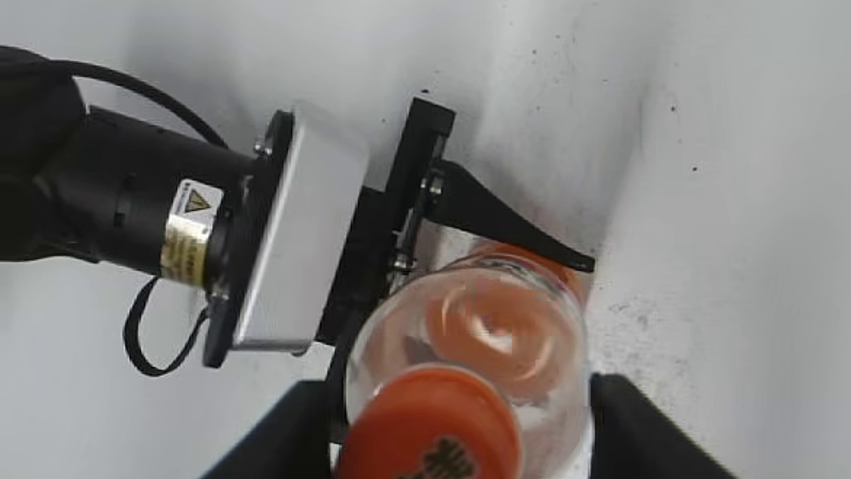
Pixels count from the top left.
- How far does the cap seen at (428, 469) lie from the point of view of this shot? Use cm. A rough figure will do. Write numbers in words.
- twelve centimetres
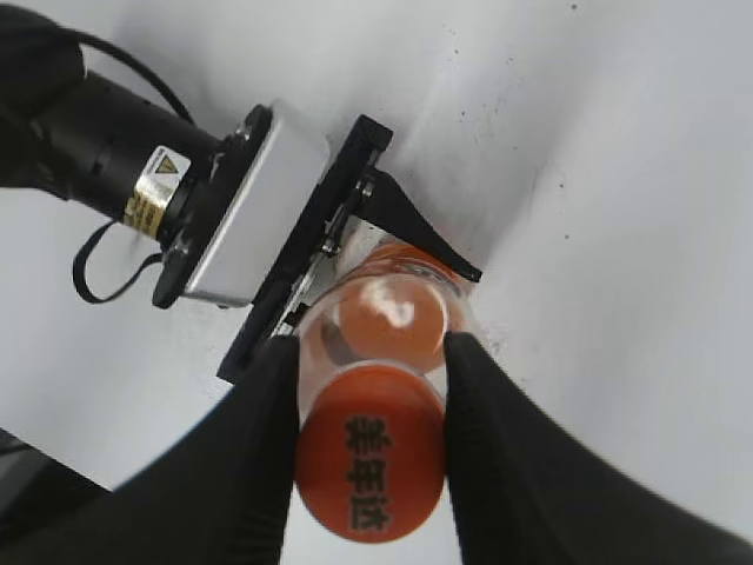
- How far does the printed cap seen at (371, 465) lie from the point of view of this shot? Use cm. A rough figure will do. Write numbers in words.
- ten centimetres
